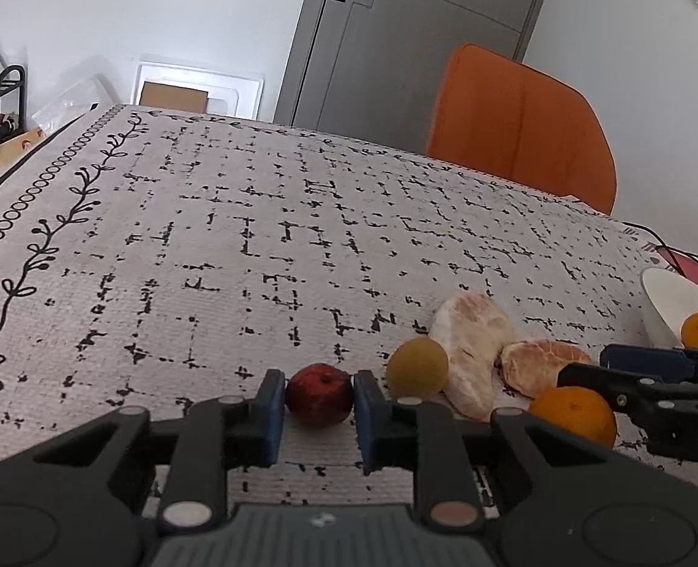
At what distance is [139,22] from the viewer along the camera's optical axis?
1.299m

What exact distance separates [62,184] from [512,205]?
408 millimetres

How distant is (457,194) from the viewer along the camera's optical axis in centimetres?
42.3

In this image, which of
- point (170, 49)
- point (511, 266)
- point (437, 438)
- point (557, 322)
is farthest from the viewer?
point (170, 49)

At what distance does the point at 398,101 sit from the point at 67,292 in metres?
1.649

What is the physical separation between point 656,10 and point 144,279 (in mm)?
1489

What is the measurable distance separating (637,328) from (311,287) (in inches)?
10.90

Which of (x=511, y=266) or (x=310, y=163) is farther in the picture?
(x=310, y=163)

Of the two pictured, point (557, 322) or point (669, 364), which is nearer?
point (669, 364)

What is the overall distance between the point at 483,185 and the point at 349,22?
1257mm

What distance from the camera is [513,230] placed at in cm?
39.6

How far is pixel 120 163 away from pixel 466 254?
10.25 inches

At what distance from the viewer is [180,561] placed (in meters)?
0.048

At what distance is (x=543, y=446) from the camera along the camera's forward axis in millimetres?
85

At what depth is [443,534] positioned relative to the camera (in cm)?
5.8

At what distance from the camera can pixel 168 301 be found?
193mm

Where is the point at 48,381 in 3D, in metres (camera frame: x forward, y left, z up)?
(0.140, 0.111, -0.037)

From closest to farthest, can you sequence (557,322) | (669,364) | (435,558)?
(435,558) → (669,364) → (557,322)

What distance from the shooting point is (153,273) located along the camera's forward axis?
0.673ft

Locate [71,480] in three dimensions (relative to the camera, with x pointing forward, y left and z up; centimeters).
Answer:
(5.9, 4.5, -3.3)

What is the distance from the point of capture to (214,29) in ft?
4.525

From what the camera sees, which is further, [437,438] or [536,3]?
[536,3]

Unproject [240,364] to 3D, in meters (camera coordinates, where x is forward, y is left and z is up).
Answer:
(0.181, 0.044, -0.033)
